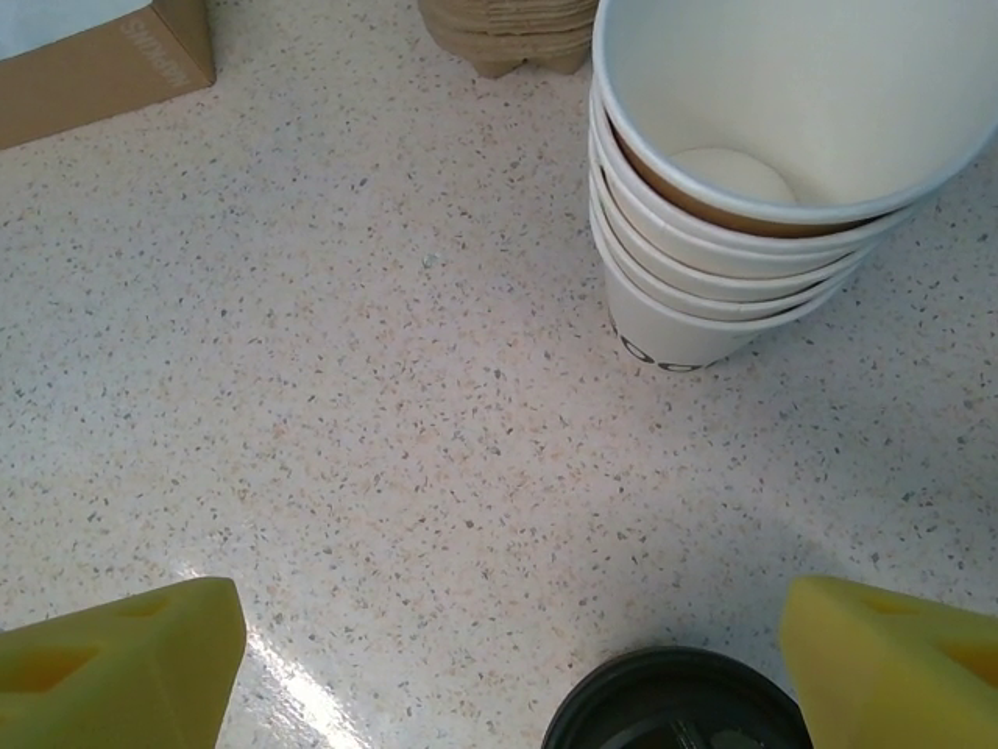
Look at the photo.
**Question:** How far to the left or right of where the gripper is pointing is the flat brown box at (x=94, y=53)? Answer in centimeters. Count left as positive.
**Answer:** 22.3

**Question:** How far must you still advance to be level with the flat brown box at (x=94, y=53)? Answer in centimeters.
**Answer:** 30.2

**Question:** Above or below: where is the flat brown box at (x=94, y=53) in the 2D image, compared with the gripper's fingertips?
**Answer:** above

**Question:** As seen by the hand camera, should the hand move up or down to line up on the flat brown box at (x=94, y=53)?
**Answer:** up

